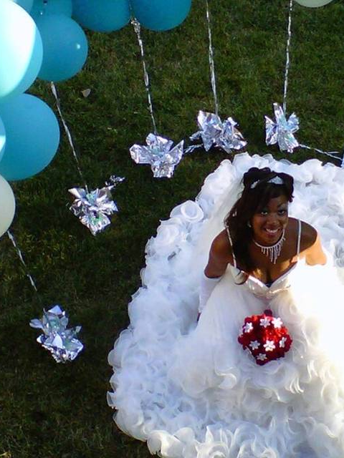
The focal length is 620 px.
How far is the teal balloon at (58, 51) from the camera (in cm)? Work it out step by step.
Opposite edges: (57, 14), (57, 81)
Actual size ≈ 38.2 cm
Size in the image = 81 - 14 = 67 px
Depth = focal length × actual size / size in the image = 620 × 38.2 / 67 = 353.5 cm
